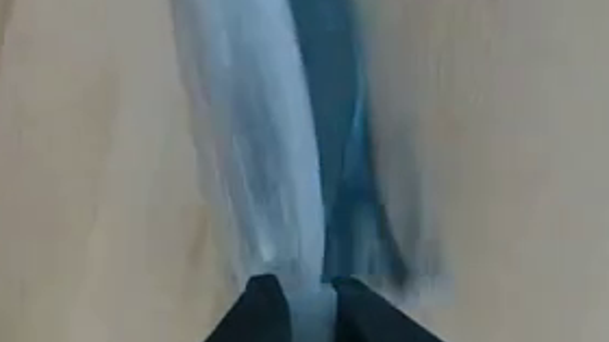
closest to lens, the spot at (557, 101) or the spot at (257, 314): the spot at (257, 314)
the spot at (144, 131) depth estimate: 8.5 in
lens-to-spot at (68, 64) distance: 8.4 in
